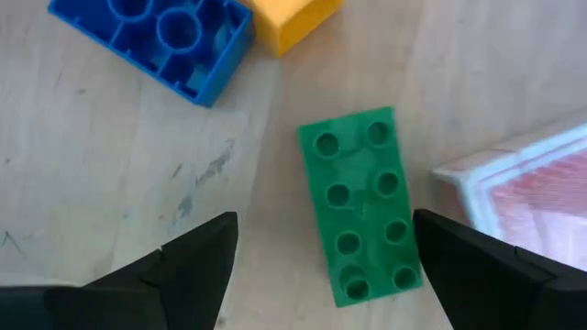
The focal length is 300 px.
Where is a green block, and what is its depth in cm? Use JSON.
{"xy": [349, 143], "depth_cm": 9.0}
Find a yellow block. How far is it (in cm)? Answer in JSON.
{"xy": [288, 18], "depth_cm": 7.8}
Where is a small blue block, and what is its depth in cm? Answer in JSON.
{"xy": [184, 38], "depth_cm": 9.1}
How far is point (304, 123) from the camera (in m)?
0.111
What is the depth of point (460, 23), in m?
0.110
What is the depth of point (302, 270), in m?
0.118
